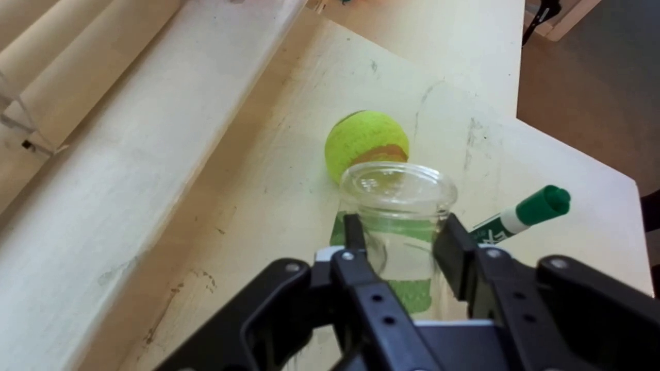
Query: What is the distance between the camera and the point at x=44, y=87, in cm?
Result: Approximately 15.8cm.
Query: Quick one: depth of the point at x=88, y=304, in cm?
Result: That's 15.8cm.
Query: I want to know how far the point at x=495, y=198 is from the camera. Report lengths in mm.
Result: The depth is 354mm.
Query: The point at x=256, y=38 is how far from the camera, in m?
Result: Close to 0.249m.
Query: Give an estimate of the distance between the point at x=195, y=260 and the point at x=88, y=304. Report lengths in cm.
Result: Around 9.0cm, point to point.
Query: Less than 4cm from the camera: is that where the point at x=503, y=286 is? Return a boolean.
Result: False
